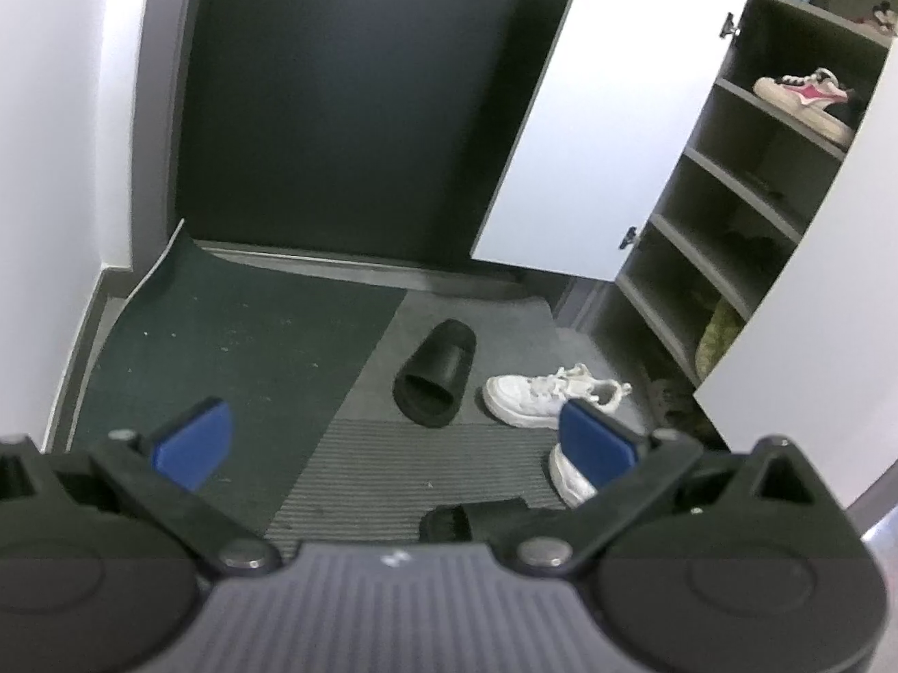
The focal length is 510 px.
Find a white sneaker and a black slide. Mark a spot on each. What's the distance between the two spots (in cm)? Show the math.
White sneaker: pixel (518, 400), depth ≈ 89.2 cm
Black slide: pixel (431, 385), depth ≈ 91.1 cm
Offset across the image ≈ 16.1 cm
Depth offset = 91.1 − 89.2 = 1.9 cm
Straight-line distance = √(offset across the image² + depth offset²) = √(16.1² + 1.9²) = 16.2 cm
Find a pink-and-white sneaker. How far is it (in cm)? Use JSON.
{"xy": [814, 98], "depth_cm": 61.4}
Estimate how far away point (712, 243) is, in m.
0.98
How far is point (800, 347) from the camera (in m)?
0.63
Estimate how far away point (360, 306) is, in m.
1.06
